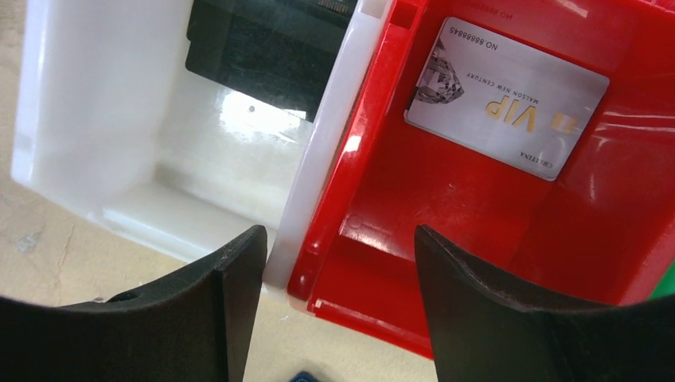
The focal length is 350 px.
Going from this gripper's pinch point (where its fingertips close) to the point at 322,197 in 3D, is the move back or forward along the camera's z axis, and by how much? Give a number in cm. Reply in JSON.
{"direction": "back", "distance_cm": 3.0}

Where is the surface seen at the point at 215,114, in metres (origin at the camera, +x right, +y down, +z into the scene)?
(-0.075, -0.047, 0.200)

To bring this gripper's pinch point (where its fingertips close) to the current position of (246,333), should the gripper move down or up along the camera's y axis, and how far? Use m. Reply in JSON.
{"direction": "down", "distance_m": 0.032}

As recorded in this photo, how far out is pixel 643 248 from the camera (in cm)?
14.6

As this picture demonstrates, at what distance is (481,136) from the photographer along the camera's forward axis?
18.2 centimetres

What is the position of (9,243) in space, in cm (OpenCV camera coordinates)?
(-23.5, 3.3, 24.0)

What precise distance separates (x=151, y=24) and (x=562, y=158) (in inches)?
8.63

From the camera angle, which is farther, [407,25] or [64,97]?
[64,97]

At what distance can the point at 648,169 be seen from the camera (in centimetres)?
15.2

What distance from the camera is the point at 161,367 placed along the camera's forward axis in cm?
6.4

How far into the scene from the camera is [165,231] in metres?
0.174

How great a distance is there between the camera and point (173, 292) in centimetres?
7.6

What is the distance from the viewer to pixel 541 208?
189 mm

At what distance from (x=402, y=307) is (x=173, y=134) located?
165mm

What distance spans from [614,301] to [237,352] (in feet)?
0.520

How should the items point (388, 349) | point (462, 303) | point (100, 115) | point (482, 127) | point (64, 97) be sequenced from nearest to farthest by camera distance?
point (462, 303), point (64, 97), point (100, 115), point (482, 127), point (388, 349)

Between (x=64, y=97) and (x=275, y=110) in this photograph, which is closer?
(x=64, y=97)

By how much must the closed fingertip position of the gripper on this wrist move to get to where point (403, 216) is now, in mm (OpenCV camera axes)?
(36, -4, 49)

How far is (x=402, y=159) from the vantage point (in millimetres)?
192

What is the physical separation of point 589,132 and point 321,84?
13.9 cm

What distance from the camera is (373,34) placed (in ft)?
0.349

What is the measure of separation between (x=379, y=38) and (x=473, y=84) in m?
0.088

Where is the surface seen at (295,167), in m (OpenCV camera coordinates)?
(-0.028, -0.017, 0.202)

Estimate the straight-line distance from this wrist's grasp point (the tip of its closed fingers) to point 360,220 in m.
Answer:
0.053

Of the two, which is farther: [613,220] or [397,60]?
[613,220]

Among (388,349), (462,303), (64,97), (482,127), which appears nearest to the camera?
(462,303)
